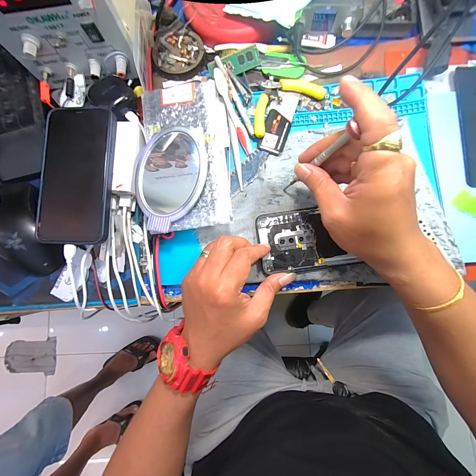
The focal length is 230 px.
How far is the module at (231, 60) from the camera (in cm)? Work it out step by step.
Edge pixels: (209, 72), (259, 55)
Real span across the line of sight ≈ 7.1 cm
Span in the image = √((259 - 209)² + (72 - 55)²) = 53 px
Distance = focal length · real span / span in the image = 230 · 7.1 / 53 = 30.8 cm
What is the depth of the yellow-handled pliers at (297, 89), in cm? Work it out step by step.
Edge pixels: (253, 132), (324, 88)
Real span across the line of sight ≈ 10.7 cm
Span in the image = √((324 - 253)² + (132 - 88)²) = 84 px
Distance = focal length · real span / span in the image = 230 · 10.7 / 84 = 29.3 cm
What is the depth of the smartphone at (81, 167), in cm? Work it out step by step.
Edge pixels: (83, 107), (71, 244)
Real span across the line of sight ≈ 15.8 cm
Span in the image = √((83 - 71)² + (244 - 107)²) = 138 px
Distance = focal length · real span / span in the image = 230 · 15.8 / 138 = 26.3 cm
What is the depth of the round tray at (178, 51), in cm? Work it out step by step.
Edge pixels: (152, 51), (205, 51)
Real span across the line of sight ≈ 7.3 cm
Span in the image = 205 - 152 = 53 px
Distance = focal length · real span / span in the image = 230 · 7.3 / 53 = 31.7 cm
